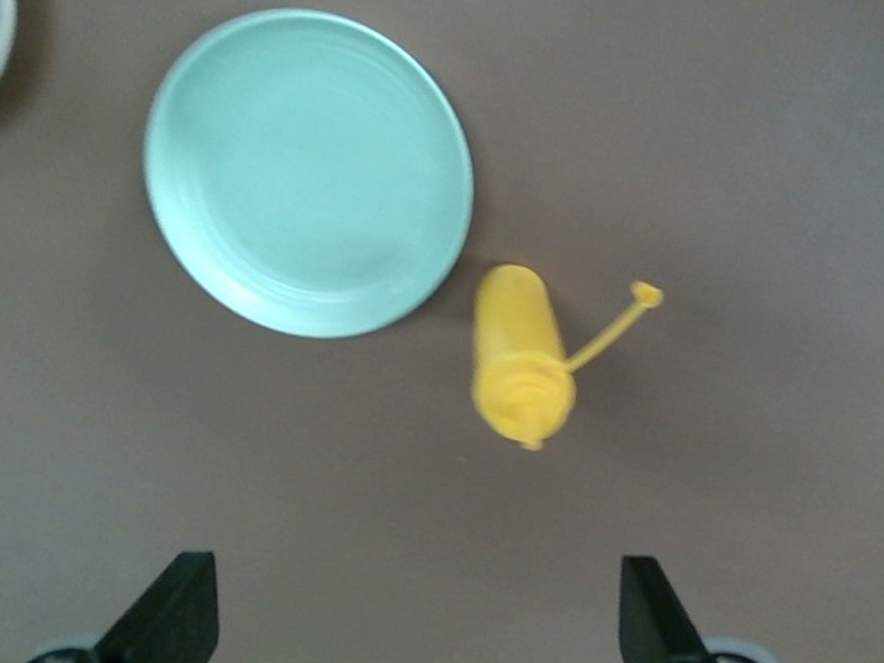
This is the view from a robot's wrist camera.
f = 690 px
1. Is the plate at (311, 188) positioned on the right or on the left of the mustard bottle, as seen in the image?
left
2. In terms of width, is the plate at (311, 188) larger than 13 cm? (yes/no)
Yes
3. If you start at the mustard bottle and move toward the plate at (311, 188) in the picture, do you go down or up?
up
